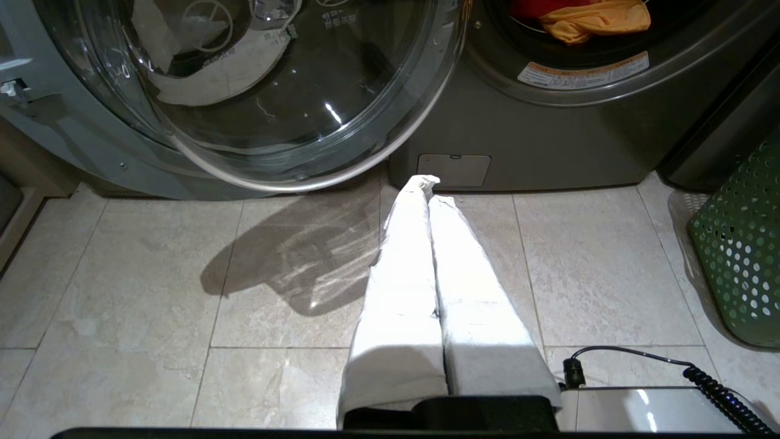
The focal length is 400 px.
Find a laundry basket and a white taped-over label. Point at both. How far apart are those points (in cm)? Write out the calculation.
Laundry basket: at (735, 224), depth ≈ 80.6 cm
White taped-over label: at (537, 75), depth ≈ 75.6 cm
Gap in the image plane ≈ 52.3 cm
Depth gap = 80.6 - 75.6 = 5.0 cm
Distance = √(gap in the image plane² + depth gap²) = √(52.3² + 5.0²) = 52.5 cm
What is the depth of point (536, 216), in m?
1.005
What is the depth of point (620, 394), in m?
0.527
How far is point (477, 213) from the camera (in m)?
1.012
